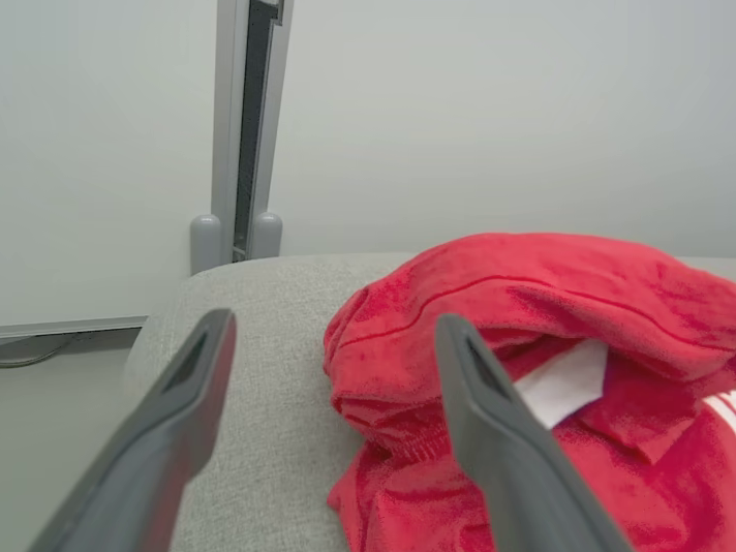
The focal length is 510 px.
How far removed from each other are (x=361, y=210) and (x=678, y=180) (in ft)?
1.755

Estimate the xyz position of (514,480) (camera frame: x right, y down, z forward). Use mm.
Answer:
(21, 29, 72)

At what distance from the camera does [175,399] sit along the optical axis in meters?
0.081

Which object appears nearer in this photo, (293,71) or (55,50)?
(55,50)

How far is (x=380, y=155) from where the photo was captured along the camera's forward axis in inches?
25.78

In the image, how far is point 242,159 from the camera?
1.976 feet

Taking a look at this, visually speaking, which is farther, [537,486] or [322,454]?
[322,454]

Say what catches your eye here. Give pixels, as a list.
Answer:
- clothing (560, 430)

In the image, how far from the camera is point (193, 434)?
0.082 metres

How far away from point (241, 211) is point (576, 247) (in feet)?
1.728

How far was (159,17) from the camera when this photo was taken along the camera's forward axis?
1.574 ft

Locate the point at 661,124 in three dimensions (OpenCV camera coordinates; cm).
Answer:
(42.4, -21.9, 75.8)

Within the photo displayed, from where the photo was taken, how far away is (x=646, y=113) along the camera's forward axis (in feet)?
2.416

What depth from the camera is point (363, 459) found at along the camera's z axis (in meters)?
0.219

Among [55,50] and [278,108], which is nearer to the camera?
[55,50]

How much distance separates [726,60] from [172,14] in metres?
0.723

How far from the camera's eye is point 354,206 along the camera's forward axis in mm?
688

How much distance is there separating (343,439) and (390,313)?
8.3cm
